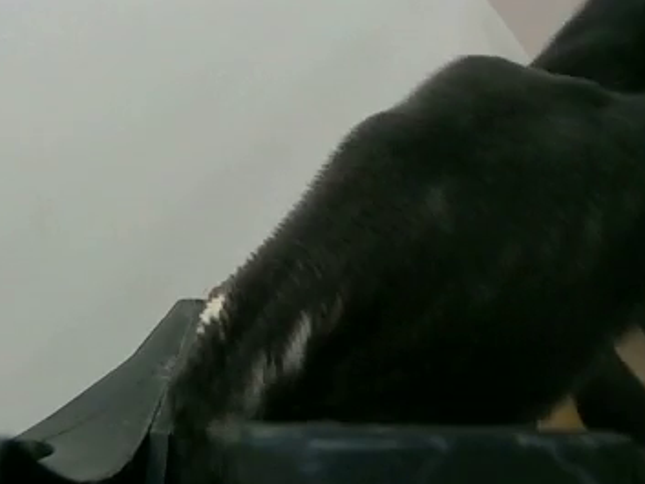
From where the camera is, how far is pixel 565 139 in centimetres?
10.4

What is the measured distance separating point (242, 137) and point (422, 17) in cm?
28.2

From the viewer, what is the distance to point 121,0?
26.98 inches

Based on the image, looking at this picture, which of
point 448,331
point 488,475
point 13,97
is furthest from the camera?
point 13,97

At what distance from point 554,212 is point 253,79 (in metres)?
0.682

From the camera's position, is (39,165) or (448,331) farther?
(39,165)

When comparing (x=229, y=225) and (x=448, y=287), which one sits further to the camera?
(x=229, y=225)

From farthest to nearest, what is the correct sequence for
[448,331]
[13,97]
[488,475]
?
1. [13,97]
2. [448,331]
3. [488,475]

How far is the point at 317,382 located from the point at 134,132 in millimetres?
643

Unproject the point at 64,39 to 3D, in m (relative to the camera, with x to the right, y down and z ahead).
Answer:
(-0.249, -0.196, 0.658)

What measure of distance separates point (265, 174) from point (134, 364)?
65.2 cm

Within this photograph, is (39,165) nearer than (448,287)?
No

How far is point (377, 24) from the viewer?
0.827 meters

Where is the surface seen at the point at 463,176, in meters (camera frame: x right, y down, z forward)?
(0.018, -0.009, 0.098)

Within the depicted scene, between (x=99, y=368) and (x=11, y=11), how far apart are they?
0.347 metres

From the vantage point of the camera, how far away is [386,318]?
0.286 ft

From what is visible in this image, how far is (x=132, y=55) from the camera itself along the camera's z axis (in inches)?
27.11

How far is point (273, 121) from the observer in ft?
2.487

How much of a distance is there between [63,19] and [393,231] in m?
0.657

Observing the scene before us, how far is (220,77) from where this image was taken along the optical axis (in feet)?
2.400

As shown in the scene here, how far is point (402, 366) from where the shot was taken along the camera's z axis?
8.6 cm

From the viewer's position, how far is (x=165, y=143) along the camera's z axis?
70.1 centimetres

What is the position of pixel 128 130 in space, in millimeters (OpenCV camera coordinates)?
(-192, -110, 683)
